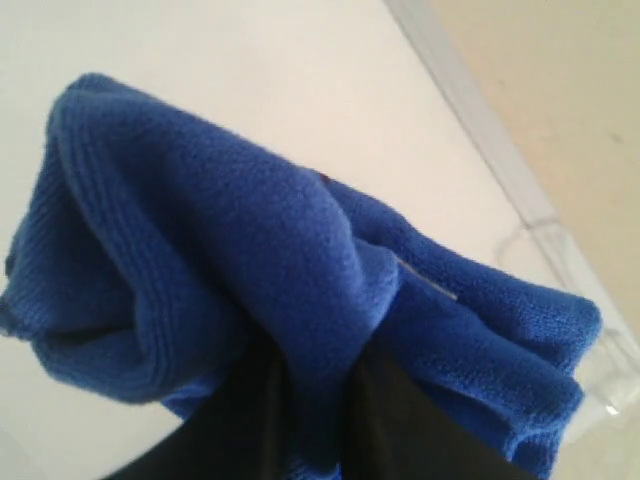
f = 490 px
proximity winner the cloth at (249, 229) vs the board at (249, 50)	The cloth
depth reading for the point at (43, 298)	9.3cm
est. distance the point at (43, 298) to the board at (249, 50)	15.4cm
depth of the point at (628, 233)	24.1cm
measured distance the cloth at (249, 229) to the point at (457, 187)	16.5cm
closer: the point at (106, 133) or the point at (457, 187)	The point at (106, 133)
